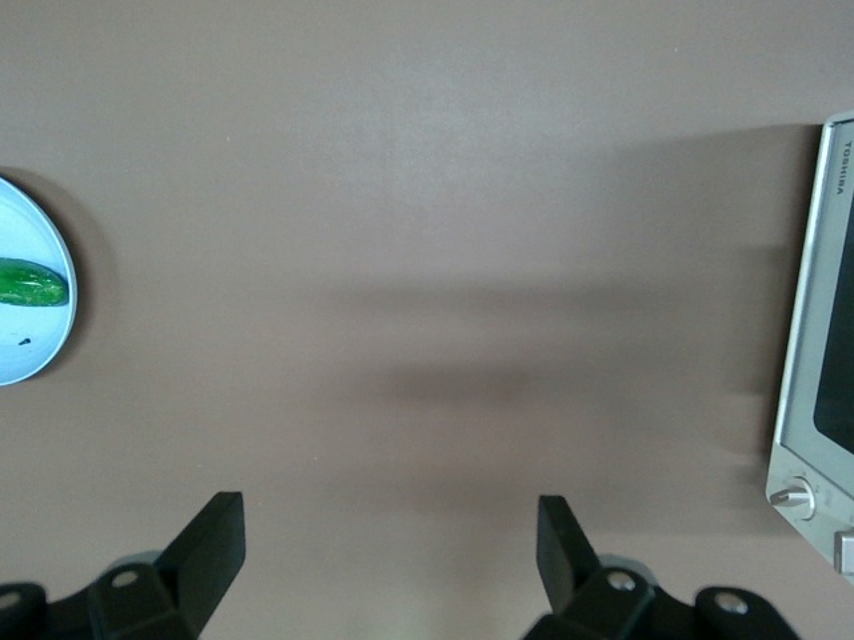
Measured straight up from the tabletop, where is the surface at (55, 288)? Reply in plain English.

Its height is 2.2 centimetres.

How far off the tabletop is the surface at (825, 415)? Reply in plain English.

Its height is 7.8 centimetres.

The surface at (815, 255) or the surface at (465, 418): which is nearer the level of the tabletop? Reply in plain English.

The surface at (465, 418) is lower.

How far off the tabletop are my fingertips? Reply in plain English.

The drop is 36.6 centimetres.

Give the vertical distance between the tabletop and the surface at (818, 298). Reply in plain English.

Its height is 4.6 centimetres.

